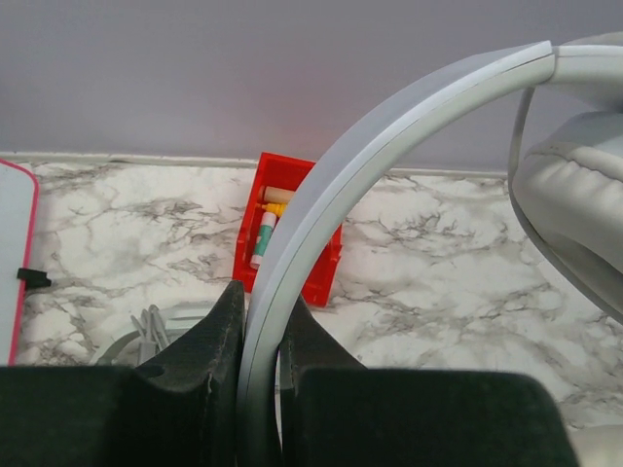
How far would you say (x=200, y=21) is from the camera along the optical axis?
17.77 inches

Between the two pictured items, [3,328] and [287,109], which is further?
[287,109]

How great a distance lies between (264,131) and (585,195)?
53.7 centimetres

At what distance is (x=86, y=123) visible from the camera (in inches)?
22.45

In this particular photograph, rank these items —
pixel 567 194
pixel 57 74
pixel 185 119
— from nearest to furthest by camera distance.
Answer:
pixel 567 194, pixel 57 74, pixel 185 119

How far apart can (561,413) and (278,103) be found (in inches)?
22.24

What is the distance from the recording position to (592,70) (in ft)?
0.308

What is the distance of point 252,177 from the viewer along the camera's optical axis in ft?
2.095

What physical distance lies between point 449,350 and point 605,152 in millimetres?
486

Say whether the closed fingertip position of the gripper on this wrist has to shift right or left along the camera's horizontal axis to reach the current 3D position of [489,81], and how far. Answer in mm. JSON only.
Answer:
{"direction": "right", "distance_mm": 52}

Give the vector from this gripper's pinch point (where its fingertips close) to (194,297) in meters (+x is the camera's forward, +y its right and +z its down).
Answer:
(0.384, -0.135, 0.061)

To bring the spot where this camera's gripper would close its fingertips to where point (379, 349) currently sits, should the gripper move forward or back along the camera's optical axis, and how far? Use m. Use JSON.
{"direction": "forward", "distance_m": 0.386}

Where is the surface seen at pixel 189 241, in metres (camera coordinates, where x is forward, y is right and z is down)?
(0.570, -0.169, 0.012)

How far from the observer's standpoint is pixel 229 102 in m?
0.555

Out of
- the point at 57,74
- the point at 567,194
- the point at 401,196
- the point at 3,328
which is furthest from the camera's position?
the point at 401,196

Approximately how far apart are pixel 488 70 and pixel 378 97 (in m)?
0.502

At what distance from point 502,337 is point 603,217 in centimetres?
51.4

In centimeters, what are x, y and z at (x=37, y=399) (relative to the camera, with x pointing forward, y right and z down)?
(3.1, -2.1, 1.3)

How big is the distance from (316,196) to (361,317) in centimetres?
48.1

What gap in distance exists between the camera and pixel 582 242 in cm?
11.7

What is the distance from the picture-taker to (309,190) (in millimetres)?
95

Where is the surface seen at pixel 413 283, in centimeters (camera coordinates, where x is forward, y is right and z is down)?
(58.5, 13.8, 6.9)

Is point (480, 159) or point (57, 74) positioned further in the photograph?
point (480, 159)

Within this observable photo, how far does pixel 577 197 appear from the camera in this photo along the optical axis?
0.358 feet

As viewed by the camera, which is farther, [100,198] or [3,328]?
[100,198]

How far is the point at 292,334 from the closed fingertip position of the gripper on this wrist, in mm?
55

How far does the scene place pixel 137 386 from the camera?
3.9cm
